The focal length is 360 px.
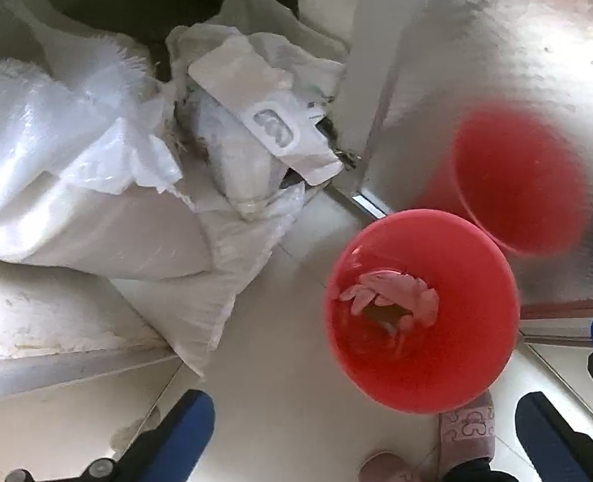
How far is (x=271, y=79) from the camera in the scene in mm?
326

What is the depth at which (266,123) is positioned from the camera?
1.215ft

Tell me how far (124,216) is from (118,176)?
62mm

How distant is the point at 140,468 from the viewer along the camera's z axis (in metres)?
0.068

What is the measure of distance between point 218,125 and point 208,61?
0.344 ft

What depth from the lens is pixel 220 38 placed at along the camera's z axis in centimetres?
26.4

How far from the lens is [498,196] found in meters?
0.296

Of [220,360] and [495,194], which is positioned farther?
[220,360]

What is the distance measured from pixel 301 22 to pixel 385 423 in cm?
60.0

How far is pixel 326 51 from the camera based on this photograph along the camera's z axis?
0.964 ft

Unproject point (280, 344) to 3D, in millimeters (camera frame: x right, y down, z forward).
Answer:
(-31, 175, 589)

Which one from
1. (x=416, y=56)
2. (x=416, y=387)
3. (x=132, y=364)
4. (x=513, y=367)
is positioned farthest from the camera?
(x=513, y=367)

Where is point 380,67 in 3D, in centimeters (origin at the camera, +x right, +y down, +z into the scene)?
(6.1, -14.3, 25.9)

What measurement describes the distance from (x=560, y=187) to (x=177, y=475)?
0.298m

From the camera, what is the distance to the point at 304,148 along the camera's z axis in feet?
1.347

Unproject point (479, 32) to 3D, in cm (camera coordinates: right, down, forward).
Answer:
(10.5, -13.7, 17.5)

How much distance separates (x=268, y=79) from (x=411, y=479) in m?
0.638

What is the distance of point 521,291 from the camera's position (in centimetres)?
39.1

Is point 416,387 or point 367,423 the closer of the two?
point 416,387

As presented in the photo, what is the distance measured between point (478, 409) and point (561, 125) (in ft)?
1.714

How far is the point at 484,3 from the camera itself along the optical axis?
0.154 metres

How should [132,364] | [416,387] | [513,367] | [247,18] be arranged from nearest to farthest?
1. [247,18]
2. [132,364]
3. [416,387]
4. [513,367]
